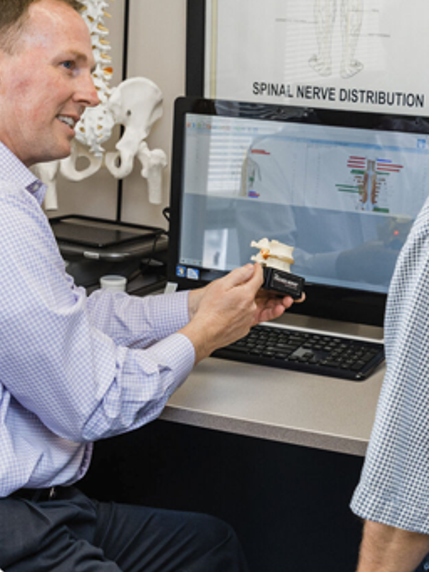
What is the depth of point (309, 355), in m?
1.802
